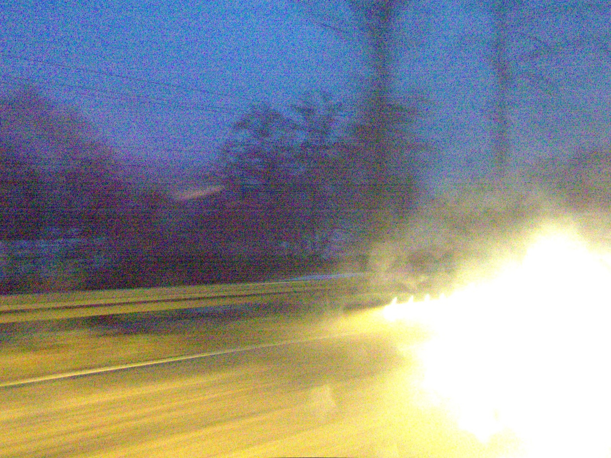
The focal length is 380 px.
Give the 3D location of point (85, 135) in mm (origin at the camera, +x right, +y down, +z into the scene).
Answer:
(-22324, -9148, 38904)

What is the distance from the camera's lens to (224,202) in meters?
38.0

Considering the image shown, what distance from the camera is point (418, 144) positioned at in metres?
10.6

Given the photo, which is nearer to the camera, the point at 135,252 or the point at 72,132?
the point at 135,252

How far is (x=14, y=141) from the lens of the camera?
111ft

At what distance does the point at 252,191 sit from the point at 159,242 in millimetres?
10692

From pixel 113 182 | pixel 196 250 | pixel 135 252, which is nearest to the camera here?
pixel 135 252

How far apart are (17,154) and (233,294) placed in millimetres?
37003

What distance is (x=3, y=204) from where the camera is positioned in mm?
36607

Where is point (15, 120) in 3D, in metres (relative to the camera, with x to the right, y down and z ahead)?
(-26.38, -9.48, 34.94)

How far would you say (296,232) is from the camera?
42.7 m

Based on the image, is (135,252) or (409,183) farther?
(135,252)

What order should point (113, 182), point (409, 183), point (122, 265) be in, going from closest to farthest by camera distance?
point (409, 183), point (122, 265), point (113, 182)

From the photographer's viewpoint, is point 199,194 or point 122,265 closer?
point 122,265

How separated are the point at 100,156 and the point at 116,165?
162 centimetres

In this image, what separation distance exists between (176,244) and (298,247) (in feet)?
42.3

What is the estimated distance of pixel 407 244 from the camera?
785 inches

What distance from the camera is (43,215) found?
38.0 metres

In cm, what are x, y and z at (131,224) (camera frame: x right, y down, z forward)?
(-1395, -33, 3053)

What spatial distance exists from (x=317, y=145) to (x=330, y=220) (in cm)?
4182

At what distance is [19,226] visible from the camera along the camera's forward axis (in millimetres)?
33906

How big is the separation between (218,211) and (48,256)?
1701 cm

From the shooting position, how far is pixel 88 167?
38881 mm
